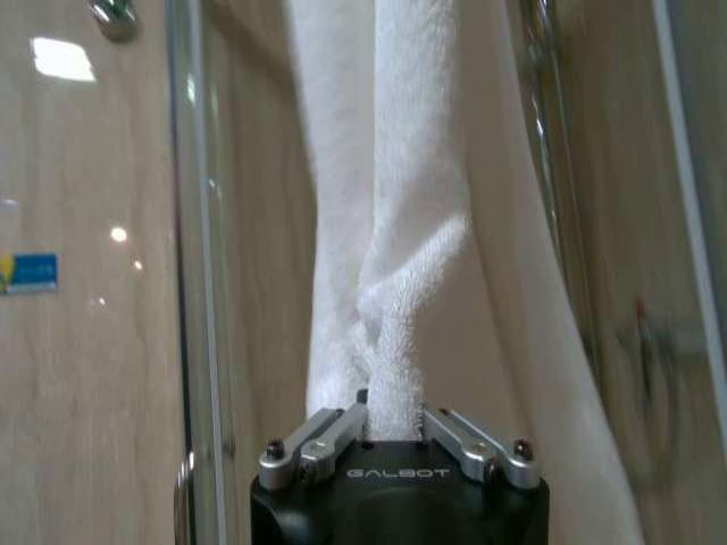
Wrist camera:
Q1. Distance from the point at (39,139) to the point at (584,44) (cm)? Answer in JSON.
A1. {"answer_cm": 126.3}

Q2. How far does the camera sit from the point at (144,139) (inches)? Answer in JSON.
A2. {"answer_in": 36.8}

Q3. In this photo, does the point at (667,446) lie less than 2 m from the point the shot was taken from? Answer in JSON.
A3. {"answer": true}

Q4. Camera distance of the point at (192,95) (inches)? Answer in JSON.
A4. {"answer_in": 22.1}

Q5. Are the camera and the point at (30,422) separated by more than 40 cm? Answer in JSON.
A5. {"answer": true}

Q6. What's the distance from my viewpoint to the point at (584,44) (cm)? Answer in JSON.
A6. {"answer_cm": 83.4}

